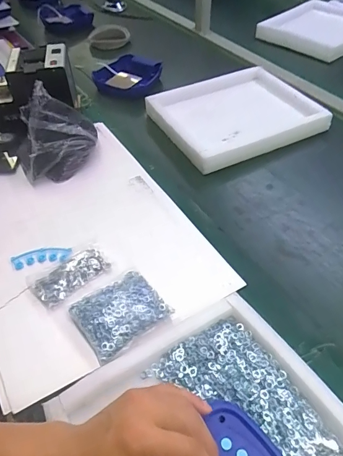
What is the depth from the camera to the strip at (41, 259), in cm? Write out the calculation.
Opposite edges: (10, 263), (72, 250)
Real size across the line of sight ≈ 10.5 cm
Apparent size = √((72 − 10)² + (263 − 250)²) = 63 px
Focal length ≈ 370 px
Depth = focal length × real size ÷ apparent size = 370 × 10.5 ÷ 63 = 61.7 cm
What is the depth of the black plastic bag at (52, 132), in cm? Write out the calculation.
Opposite edges: (36, 80), (36, 181)
Real size across the line of sight ≈ 20.6 cm
Apparent size = 181 − 80 = 101 px
Depth = focal length × real size ÷ apparent size = 370 × 20.6 ÷ 101 = 75.5 cm
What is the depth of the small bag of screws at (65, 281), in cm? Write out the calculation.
Opposite edges: (37, 299), (102, 253)
Real size across the line of sight ≈ 12.7 cm
Apparent size = √((102 − 37)² + (299 − 253)²) = 80 px
Depth = focal length × real size ÷ apparent size = 370 × 12.7 ÷ 80 = 58.7 cm
